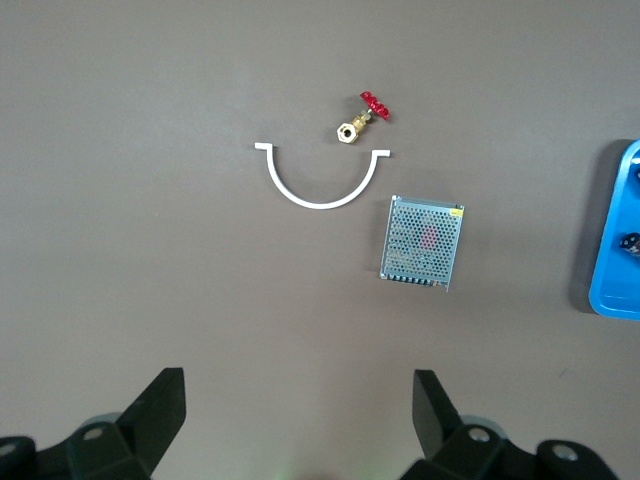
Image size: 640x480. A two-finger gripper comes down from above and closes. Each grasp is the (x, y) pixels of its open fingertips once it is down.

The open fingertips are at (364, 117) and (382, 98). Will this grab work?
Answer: Yes

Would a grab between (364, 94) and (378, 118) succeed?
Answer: No

